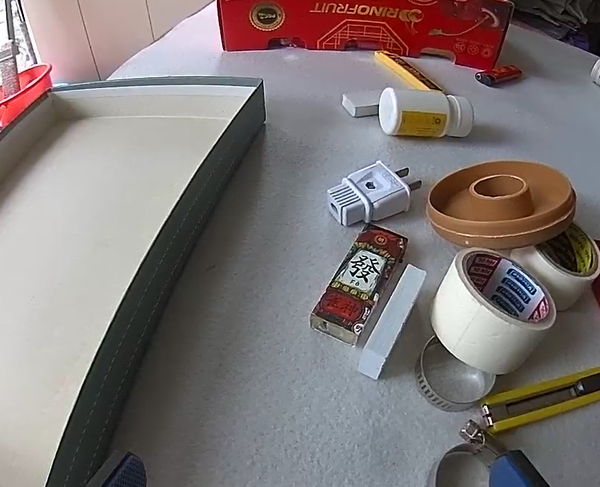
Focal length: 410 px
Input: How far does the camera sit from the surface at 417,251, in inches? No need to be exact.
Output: 9 in
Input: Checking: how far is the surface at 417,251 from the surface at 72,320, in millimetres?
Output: 186 mm
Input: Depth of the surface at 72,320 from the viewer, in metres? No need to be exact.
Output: 0.19 m
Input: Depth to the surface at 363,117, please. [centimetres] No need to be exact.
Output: 31 cm
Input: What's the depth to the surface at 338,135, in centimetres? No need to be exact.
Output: 29 cm
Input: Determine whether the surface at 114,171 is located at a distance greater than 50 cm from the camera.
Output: Nope
